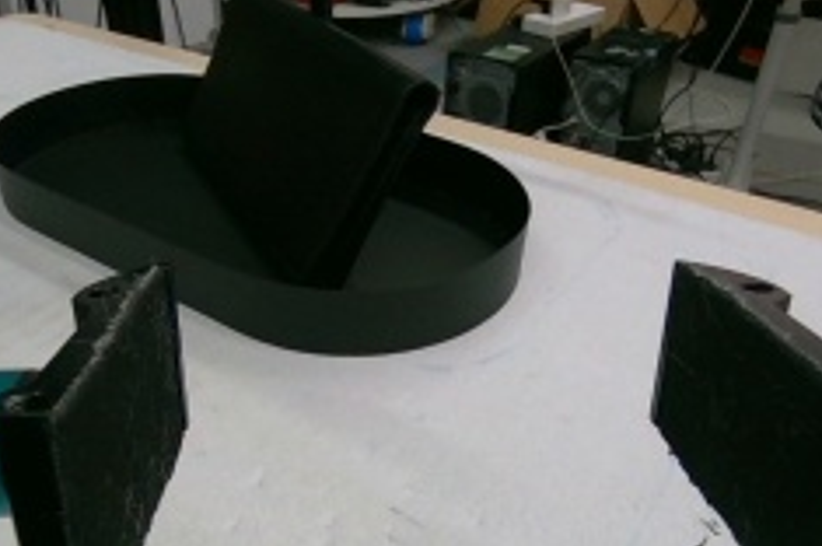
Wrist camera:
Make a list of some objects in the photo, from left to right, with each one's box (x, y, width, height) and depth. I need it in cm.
black speaker: [444, 28, 140, 105]; 154.7 cm
black speaker: [560, 28, 119, 136]; 159.4 cm

